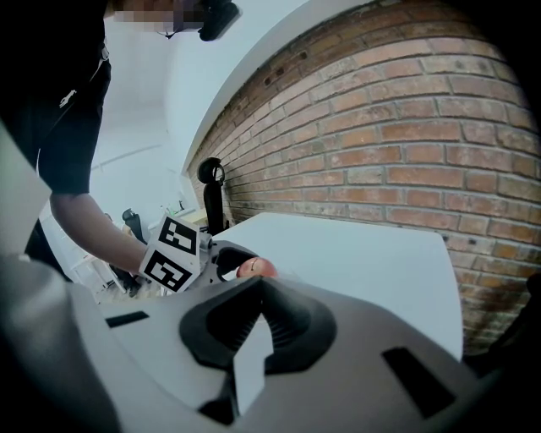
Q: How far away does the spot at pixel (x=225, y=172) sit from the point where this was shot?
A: 93.2 centimetres
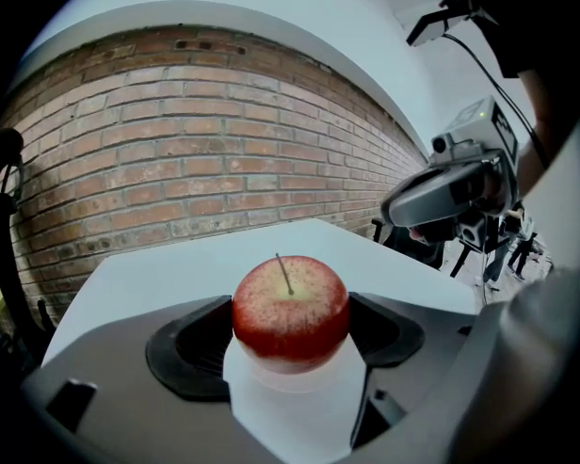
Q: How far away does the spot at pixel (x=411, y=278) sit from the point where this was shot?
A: 24.3 centimetres
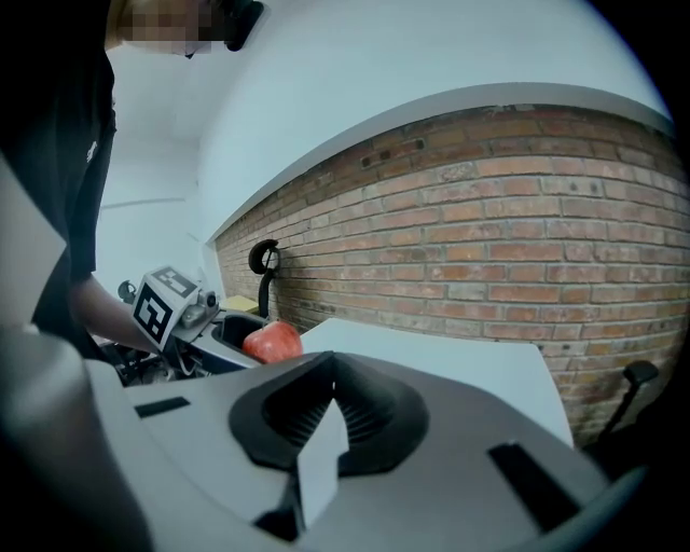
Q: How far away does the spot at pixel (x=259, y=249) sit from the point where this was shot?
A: 64.1 centimetres
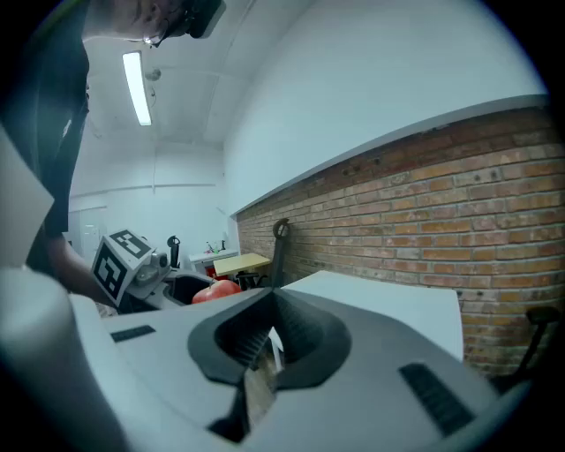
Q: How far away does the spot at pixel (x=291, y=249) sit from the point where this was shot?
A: 116.0 centimetres
